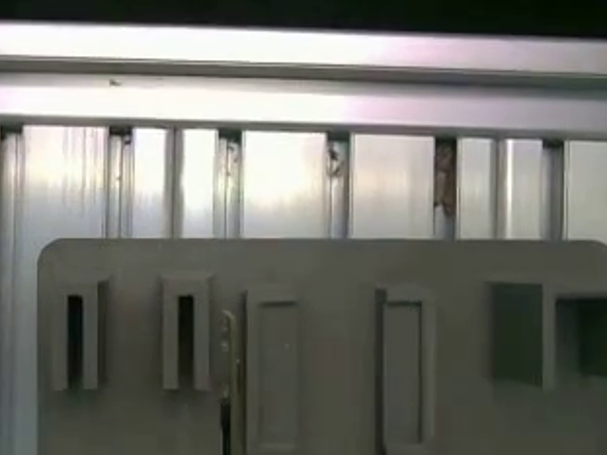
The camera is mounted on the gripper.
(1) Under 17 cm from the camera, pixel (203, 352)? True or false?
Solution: false
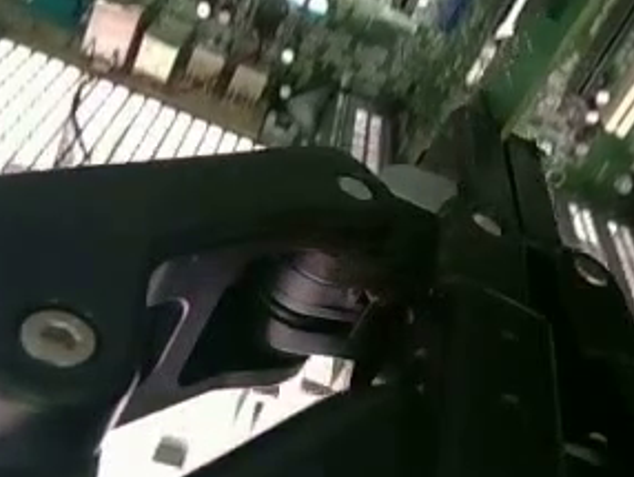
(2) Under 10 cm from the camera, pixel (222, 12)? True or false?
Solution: false
